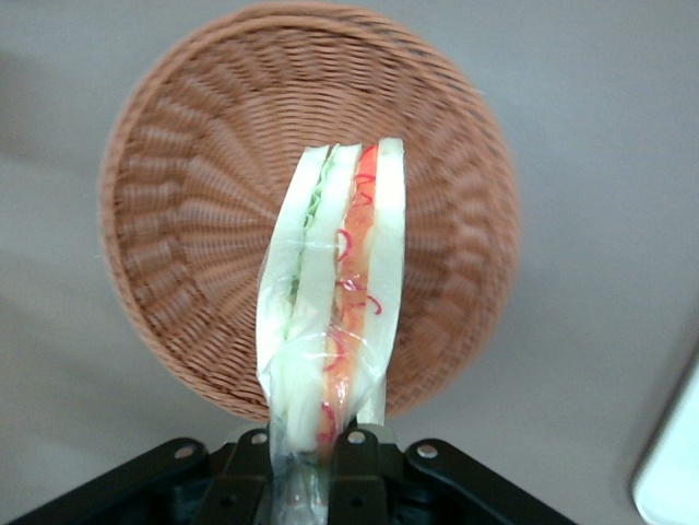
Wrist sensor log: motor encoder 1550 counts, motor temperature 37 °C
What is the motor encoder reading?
1550 counts
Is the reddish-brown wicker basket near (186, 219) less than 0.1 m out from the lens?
no
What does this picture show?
A black gripper holds a plastic-wrapped sandwich over a round brown basket on a plain grey surface.
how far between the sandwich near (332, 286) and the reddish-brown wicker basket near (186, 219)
0.240 m
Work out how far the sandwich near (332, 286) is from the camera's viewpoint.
0.148 m
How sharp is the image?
The image is somewhat soft and slightly blurry.
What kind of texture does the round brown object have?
It has a woven, wicker-like texture.
